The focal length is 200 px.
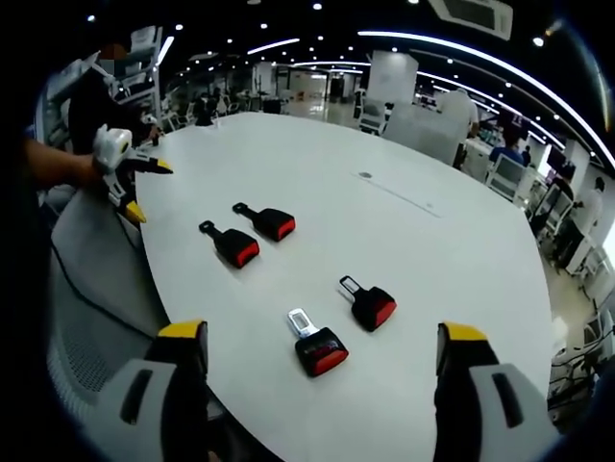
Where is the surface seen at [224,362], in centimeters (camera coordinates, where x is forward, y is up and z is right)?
(19.2, -15.0, -10.7)

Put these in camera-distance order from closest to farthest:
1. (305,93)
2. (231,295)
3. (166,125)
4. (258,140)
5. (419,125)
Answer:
(231,295), (258,140), (419,125), (166,125), (305,93)

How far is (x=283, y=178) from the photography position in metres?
0.530

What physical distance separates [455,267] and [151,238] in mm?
626

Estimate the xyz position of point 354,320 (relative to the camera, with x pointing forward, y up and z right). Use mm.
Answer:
(251, -111, 53)

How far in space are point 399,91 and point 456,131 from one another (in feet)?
13.494

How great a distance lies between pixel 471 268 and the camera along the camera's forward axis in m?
0.324

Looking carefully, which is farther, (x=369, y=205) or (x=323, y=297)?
(x=369, y=205)

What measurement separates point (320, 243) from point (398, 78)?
203.89 inches

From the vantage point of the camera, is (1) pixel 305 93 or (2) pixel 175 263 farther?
(1) pixel 305 93

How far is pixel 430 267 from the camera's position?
324 millimetres

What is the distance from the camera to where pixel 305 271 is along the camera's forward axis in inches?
12.06

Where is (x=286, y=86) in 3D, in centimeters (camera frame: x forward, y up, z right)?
(462.5, 427.1, -77.2)

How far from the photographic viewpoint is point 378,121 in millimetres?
2590

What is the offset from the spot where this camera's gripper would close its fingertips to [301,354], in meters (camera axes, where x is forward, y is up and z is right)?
(0.072, -0.069, -0.018)

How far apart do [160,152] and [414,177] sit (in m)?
1.189

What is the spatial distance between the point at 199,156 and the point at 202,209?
0.426m

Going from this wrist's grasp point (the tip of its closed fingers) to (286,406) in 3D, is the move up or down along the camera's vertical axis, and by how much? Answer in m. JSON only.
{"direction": "down", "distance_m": 0.122}

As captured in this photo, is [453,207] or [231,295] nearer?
[231,295]

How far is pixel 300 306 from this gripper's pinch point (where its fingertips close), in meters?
0.142

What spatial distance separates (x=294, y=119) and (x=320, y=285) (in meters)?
1.298

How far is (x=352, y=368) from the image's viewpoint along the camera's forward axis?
7.90 inches

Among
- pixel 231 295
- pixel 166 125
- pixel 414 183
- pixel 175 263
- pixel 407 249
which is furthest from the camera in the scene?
pixel 166 125

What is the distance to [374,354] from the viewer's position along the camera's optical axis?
213 millimetres

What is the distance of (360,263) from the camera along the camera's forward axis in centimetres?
32.6

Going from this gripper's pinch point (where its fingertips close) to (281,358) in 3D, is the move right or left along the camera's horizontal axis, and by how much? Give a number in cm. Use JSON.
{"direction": "left", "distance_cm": 4.3}

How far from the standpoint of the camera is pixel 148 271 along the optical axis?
282 mm
